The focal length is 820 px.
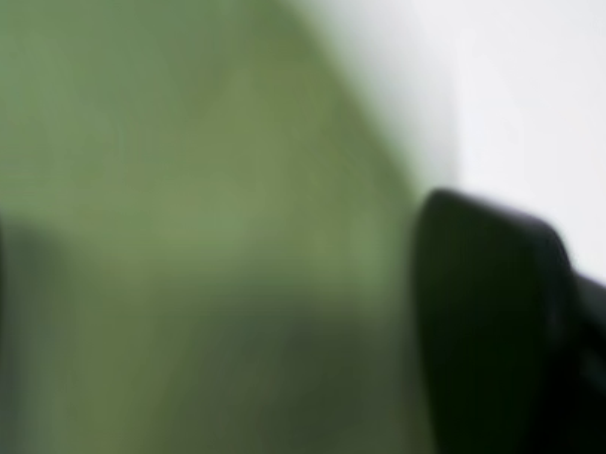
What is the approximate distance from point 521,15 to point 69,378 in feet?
0.363

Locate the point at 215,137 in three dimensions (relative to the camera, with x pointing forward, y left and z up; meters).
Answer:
(0.158, 0.017, 0.017)

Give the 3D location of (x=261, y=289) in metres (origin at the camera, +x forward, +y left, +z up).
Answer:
(0.153, 0.008, -0.012)

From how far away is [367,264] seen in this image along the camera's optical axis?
15.5cm

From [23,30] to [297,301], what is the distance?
3.03 inches

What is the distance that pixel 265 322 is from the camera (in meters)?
0.152

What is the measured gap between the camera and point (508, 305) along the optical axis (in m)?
0.090

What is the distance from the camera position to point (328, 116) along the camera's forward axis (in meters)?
0.160

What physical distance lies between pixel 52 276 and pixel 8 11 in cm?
5.5

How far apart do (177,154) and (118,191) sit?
1.4 cm

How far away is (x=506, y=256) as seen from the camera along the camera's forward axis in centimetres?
9.1

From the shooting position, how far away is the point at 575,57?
16.5 centimetres

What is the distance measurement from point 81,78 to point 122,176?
2.2 cm

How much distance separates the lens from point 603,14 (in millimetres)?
166

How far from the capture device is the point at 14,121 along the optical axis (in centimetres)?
15.8

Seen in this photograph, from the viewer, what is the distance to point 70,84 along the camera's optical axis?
160 mm

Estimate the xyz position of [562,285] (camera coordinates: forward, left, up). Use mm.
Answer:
(84, -25, -6)
